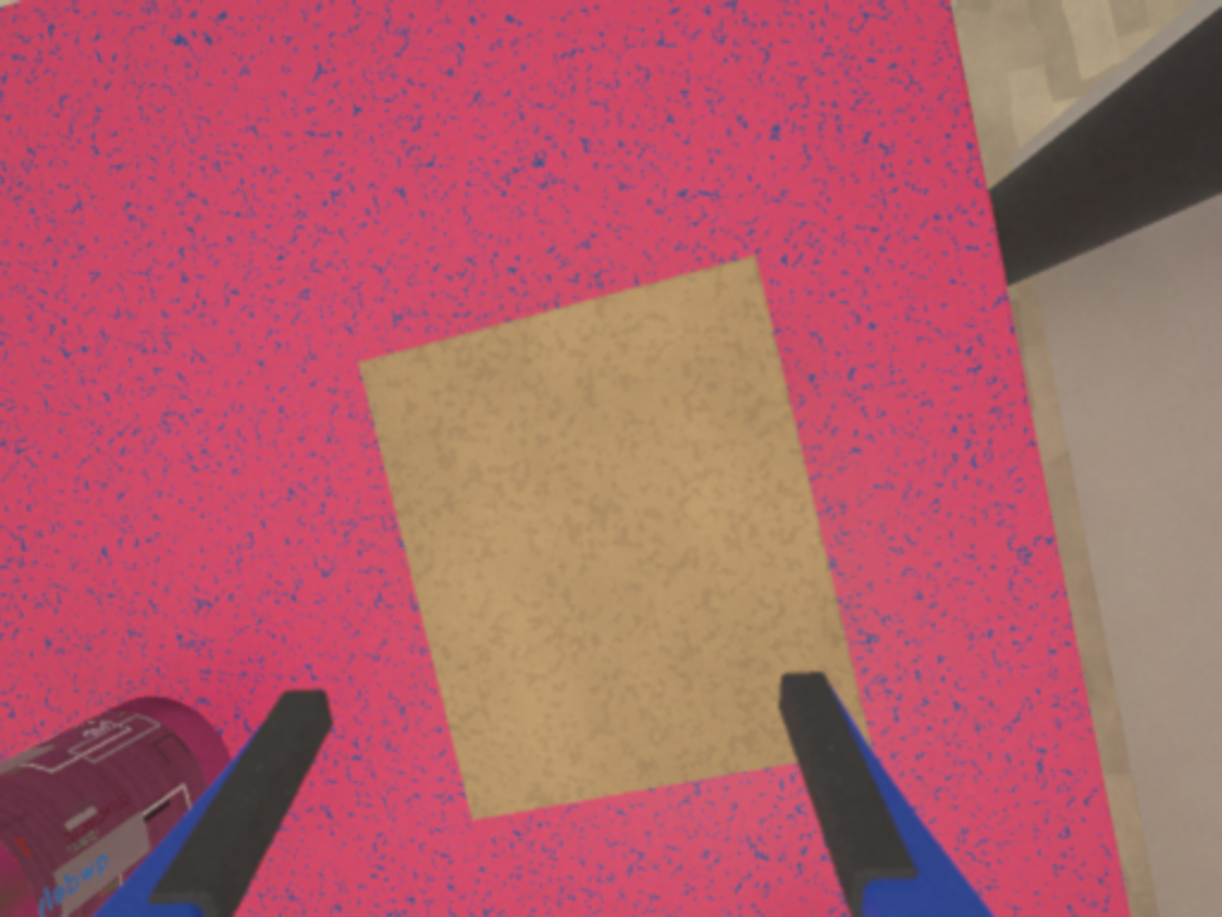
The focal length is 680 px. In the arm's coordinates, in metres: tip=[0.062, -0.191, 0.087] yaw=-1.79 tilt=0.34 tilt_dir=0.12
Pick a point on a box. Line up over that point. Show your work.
Box: pixel (612, 540)
Going straight down, the gripper lands at: (620, 565)
Offset right in the image ≈ -0.002 m
Offset up in the image ≈ 0.008 m
Image right, in the arm's axes = (cos(yaw), sin(yaw)) = (cos(-1.79), sin(-1.79)) = (-0.217, -0.976)
Image up, in the arm's axes = (-sin(yaw), cos(yaw)) = (0.976, -0.217)
Move = offset right × image right + offset up × image up = -0.002 × (-0.217, -0.976) + 0.008 × (0.976, -0.217) = (0.008, 0.000) m
Target = tip + move = (0.062, -0.191) + (0.008, 0.000) = (0.070, -0.191) m
Distance to move = √(0.008² + 0.000²) = 0.008 m
Lined up before the move (within 0.02 m)? 0.008 < 0.02, so yes
